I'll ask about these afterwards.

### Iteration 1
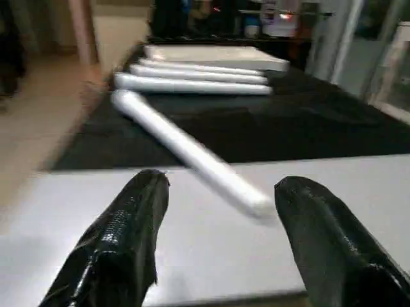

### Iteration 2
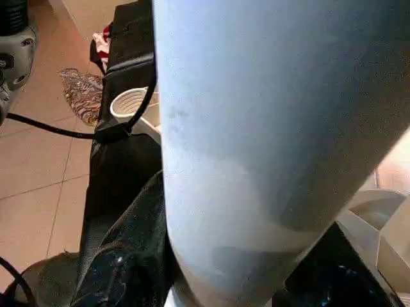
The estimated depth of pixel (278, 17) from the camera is 31 millimetres.
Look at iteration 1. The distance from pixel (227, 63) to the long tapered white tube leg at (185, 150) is 644 millimetres.
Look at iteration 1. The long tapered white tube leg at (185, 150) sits 349 millimetres from the camera.
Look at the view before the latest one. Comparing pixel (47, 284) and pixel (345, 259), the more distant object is pixel (47, 284).
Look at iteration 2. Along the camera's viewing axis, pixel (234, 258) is 61 millimetres out.
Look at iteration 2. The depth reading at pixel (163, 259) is 69 millimetres.
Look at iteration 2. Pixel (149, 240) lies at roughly 66 millimetres from the camera.
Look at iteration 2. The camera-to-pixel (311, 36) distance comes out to 32 millimetres.
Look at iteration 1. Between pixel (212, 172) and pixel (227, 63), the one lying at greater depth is pixel (227, 63).
